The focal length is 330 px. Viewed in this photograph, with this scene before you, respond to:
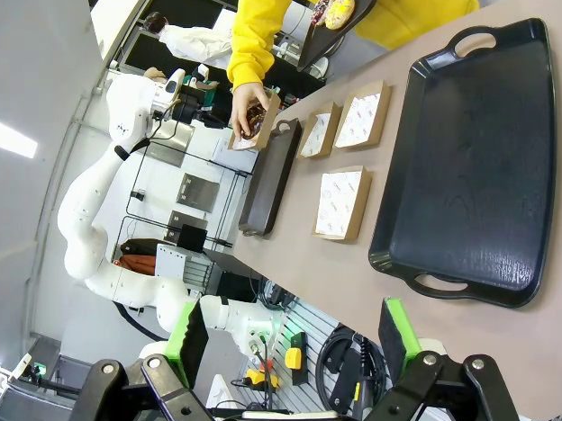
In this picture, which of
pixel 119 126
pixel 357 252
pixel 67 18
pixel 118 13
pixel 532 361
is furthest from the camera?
pixel 118 13

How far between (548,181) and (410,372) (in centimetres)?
33.8

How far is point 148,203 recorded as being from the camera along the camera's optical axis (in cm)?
392.4

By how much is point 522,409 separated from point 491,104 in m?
0.392

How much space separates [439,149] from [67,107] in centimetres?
366.3

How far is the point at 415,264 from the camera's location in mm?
438

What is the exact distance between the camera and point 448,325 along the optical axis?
1.171ft

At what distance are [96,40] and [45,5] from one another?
4.692ft

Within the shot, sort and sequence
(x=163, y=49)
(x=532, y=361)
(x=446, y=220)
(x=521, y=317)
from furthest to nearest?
(x=163, y=49) > (x=446, y=220) > (x=521, y=317) > (x=532, y=361)

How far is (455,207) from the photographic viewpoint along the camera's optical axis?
0.402 meters

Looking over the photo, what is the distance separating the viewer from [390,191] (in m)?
0.510

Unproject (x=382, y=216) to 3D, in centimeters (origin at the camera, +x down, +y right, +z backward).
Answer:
(0.9, 16.2, -50.6)

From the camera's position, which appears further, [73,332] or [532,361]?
[73,332]

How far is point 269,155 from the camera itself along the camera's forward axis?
3.848 feet

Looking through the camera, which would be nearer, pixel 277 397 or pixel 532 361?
pixel 532 361

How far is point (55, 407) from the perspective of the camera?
2341 millimetres

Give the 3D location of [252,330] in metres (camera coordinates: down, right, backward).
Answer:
(0.397, -0.094, -1.028)

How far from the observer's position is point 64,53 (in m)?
2.233

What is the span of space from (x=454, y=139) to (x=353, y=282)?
0.970 feet

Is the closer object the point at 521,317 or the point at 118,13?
the point at 521,317

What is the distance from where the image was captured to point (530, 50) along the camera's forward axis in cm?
32.2

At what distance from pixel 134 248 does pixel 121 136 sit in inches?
137.21

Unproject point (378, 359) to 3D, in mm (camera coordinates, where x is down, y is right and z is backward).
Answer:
(302, 198, -596)
